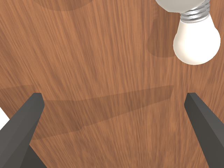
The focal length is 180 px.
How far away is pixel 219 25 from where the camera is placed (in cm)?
10.5

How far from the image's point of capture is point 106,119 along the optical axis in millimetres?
160

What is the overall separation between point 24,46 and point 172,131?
14.5 cm

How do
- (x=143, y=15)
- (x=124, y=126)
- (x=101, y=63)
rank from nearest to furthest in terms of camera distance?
(x=143, y=15) → (x=101, y=63) → (x=124, y=126)

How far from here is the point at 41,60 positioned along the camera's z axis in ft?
0.402

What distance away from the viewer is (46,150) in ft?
0.633

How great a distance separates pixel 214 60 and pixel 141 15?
6.1 centimetres

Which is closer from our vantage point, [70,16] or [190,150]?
[70,16]

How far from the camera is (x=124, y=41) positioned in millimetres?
113

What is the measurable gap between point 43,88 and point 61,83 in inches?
0.65

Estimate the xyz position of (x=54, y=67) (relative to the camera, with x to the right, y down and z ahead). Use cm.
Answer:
(-4.1, -1.2, 12.6)

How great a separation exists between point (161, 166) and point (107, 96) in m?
0.127

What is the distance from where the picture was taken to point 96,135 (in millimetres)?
175

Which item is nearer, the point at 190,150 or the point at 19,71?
the point at 19,71

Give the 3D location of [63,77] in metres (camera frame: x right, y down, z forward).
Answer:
(-0.036, -0.005, 0.131)

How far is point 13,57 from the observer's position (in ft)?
0.399

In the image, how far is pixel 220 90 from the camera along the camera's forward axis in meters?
0.136
